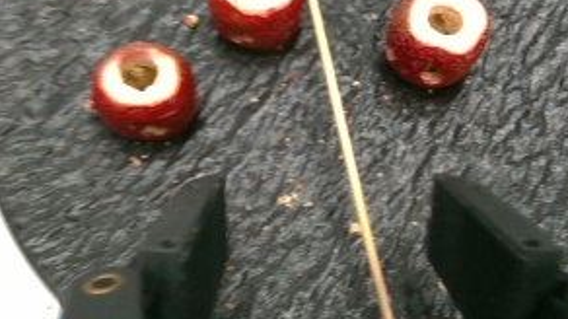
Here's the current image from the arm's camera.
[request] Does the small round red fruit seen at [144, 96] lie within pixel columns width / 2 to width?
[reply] No
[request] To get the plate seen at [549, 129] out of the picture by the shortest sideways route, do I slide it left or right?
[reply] Right
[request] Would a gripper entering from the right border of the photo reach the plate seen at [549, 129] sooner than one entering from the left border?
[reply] Yes
